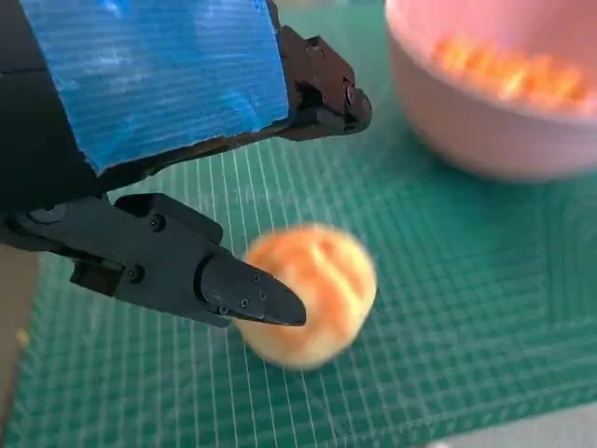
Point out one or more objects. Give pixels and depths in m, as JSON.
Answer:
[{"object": "bun", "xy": [313, 290], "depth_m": 0.161}, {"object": "bowl", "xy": [493, 121], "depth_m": 0.188}]

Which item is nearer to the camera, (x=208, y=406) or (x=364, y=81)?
(x=208, y=406)

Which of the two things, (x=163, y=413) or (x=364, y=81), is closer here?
(x=163, y=413)

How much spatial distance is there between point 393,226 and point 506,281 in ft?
0.253

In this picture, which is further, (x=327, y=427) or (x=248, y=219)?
(x=248, y=219)

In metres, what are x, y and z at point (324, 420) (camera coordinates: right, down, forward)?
(0.014, 0.098, 0.184)

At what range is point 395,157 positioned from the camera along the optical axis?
284 mm

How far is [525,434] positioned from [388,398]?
2.67 inches

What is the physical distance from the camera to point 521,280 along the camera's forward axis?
22.6 cm

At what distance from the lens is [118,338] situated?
210mm

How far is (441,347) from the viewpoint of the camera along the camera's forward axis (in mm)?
205

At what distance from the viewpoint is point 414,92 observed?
216mm

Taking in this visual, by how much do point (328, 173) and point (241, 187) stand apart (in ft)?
0.217

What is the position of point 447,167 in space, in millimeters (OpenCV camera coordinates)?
(114, -45, 277)

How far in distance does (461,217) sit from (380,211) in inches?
2.20

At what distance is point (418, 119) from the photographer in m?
0.234

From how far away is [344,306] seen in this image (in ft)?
0.528

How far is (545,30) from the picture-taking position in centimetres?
27.6
